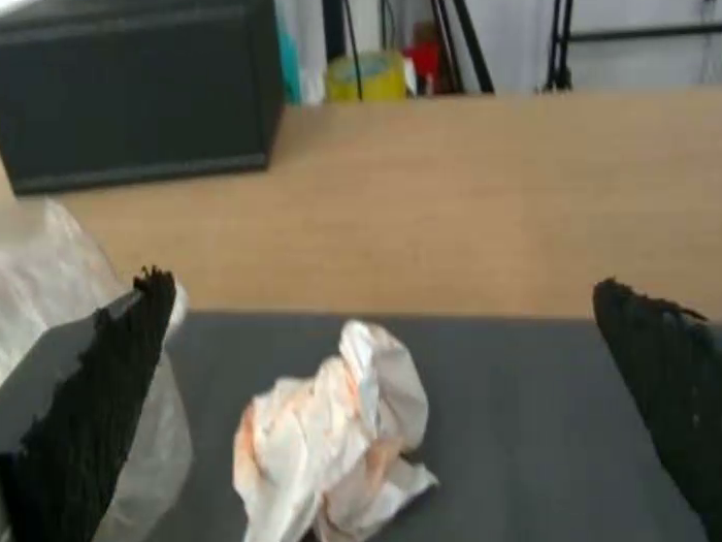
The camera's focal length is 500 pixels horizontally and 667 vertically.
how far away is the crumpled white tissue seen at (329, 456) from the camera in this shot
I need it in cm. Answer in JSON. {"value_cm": 15.8}
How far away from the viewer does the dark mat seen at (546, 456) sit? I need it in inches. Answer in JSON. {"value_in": 7.3}
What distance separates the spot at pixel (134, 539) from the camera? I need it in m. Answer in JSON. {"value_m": 0.148}
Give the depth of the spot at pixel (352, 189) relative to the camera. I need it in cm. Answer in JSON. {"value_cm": 34.1}
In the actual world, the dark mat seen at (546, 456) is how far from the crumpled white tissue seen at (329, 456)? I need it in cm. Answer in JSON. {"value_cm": 8.3}
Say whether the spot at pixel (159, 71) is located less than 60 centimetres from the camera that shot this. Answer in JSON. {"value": true}
